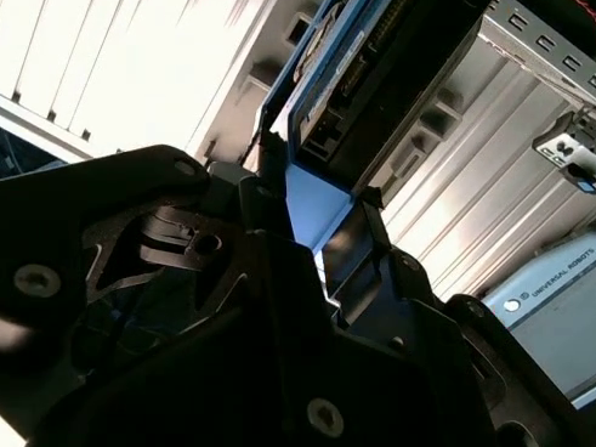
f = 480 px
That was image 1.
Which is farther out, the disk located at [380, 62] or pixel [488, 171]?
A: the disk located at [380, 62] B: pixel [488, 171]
B
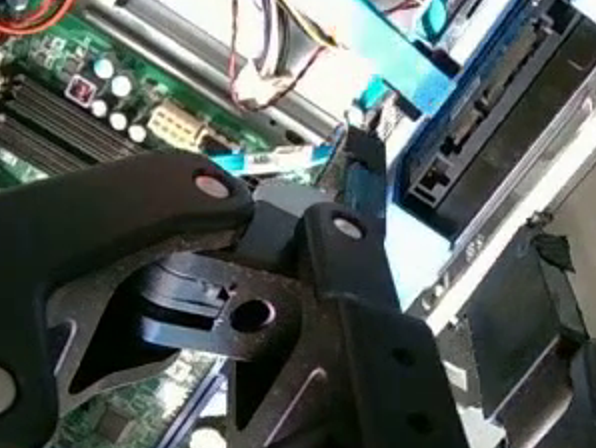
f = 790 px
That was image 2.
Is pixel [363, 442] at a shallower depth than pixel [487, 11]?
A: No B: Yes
B
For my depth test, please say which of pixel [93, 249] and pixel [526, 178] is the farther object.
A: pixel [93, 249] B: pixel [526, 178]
B
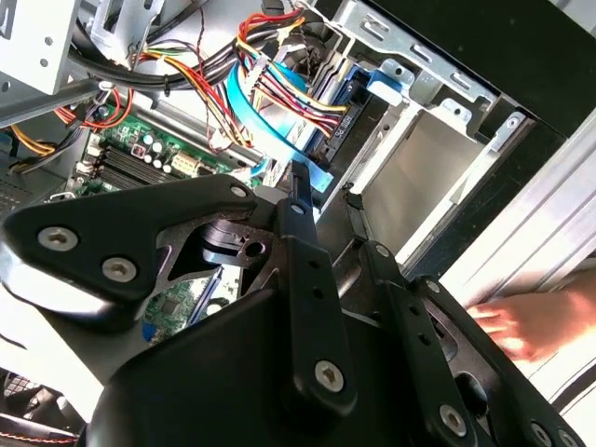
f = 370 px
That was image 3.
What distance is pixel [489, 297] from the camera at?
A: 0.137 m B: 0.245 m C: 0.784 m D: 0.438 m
D
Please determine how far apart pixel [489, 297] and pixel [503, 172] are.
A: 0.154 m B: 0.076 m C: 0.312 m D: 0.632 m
C
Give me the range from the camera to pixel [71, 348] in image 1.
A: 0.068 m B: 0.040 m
A
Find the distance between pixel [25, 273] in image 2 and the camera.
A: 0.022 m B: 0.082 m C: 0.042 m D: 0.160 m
B
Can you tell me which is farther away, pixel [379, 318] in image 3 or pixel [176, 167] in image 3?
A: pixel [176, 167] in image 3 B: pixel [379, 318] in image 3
A
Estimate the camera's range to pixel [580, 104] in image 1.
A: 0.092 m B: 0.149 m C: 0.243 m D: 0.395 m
D
